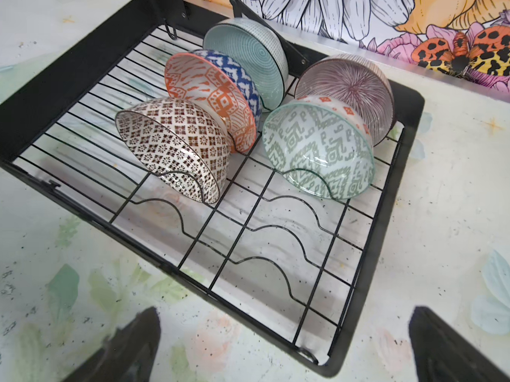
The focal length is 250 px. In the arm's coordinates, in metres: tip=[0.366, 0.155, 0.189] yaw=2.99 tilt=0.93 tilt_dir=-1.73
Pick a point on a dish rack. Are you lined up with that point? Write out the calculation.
Dish rack: pixel (59, 89)
Spot straight below the gripper: (281, 317)
Gap right in the image ≈ -0.270 m
Gap up in the image ≈ 0.234 m
Image right, in the arm's axes = (cos(yaw), sin(yaw)) = (cos(2.99), sin(2.99)) = (-0.989, 0.151)
Image up, in the arm's axes = (-sin(yaw), cos(yaw)) = (-0.151, -0.989)
Move = gap right × image right + gap up × image up = -0.270 × (-0.989, 0.151) + 0.234 × (-0.151, -0.989) = (0.232, -0.272) m
New position = tip + move = (0.366, 0.155) + (0.232, -0.272) = (0.598, -0.117) m
Distance to move = √(0.232² + (-0.272)²) = 0.358 m
Lined up (within 0.02 m)? 0.358 ≥ 0.02, so no
